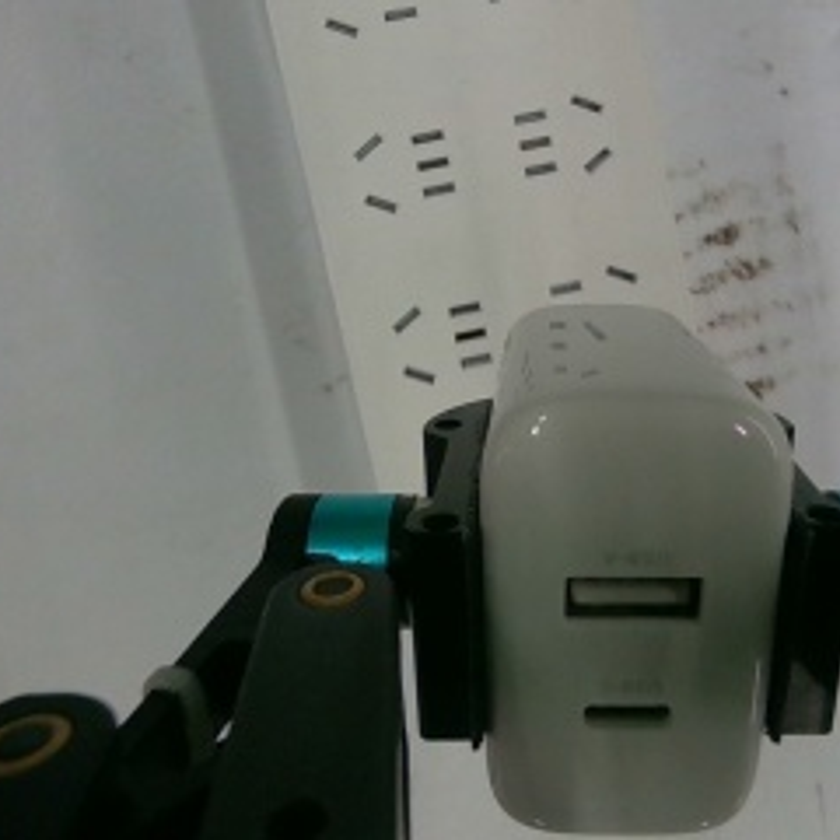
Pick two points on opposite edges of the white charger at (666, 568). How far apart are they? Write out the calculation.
Actual size ≈ 3.0 cm
Opposite edges: (484, 568), (778, 568)
Size in pixels = 778 − 484 = 294 px
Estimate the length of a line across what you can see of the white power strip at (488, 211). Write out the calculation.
Actual size ≈ 8.4 cm
Opposite edges: (324, 248), (662, 173)
Size in pixels = √((662 − 324)² + (248 − 173)²) = 346 px
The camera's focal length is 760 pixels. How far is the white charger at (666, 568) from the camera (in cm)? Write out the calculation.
Depth = focal length × actual size ÷ size in pixels = 760 × 3.0 ÷ 294 = 7.8 cm
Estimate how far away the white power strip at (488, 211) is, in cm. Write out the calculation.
Depth = focal length × actual size ÷ size in pixels = 760 × 8.4 ÷ 346 = 18.5 cm
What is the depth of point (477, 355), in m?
0.187
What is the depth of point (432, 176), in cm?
18.3
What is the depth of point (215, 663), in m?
0.071
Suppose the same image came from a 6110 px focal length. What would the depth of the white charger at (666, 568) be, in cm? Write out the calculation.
Depth = focal length × actual size ÷ size in pixels = 6110 × 3.0 ÷ 294 = 62.3 cm
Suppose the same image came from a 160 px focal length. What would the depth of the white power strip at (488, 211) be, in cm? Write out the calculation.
Depth = focal length × actual size ÷ size in pixels = 160 × 8.4 ÷ 346 = 3.9 cm
